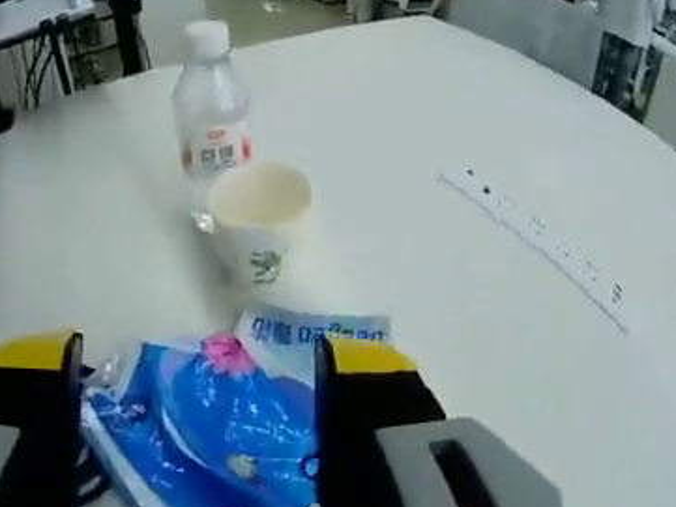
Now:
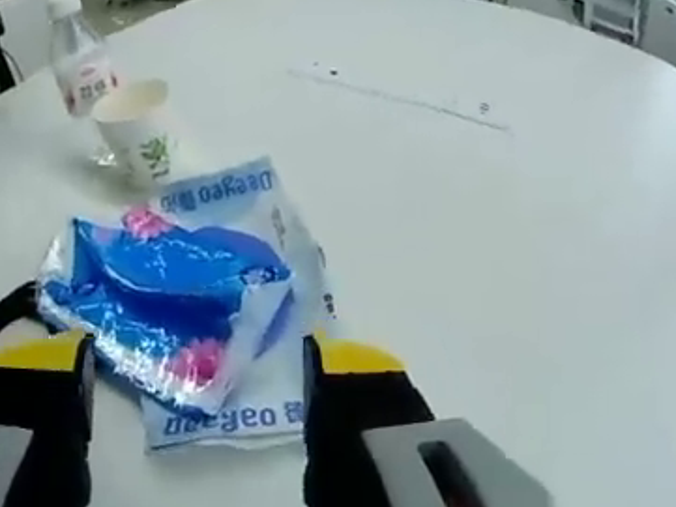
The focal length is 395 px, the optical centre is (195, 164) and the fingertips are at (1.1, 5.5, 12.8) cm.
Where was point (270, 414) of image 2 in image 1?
out of view
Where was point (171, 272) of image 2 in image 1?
[230, 439]
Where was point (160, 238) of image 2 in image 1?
[234, 379]
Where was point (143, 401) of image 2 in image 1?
out of view
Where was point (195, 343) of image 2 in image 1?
out of view
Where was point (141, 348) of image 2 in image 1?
[168, 501]
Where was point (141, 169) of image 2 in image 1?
[245, 270]
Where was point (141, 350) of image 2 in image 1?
[167, 502]
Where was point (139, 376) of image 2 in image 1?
out of view
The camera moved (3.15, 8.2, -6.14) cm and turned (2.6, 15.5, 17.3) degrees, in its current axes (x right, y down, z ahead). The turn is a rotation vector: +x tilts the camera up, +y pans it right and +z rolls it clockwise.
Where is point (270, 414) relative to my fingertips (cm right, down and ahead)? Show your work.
Match in image 1: out of view, so can't triangulate
Estimated depth ≈ 16.4 cm
Right of the camera ≈ 3.7 cm
Down from the camera ≈ 12.4 cm
Offset = (right, down, depth) − fingertips = (3.7, 12.4, 16.4) − (1.1, 5.5, 12.8) = (2.6, 6.9, 3.6) cm
Between the fingers? no
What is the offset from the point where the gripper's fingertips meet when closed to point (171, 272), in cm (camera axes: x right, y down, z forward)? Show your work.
Match in image 1: (230, 439)
Lens distortion: too large to triangulate
Estimated depth ≈ 24.4 cm
Right of the camera ≈ -1.5 cm
Down from the camera ≈ 6.9 cm
Offset = (right, down, depth) − fingertips = (-1.5, 6.9, 24.4) − (1.1, 5.5, 12.8) = (-2.6, 1.4, 11.6) cm
Between the fingers? no
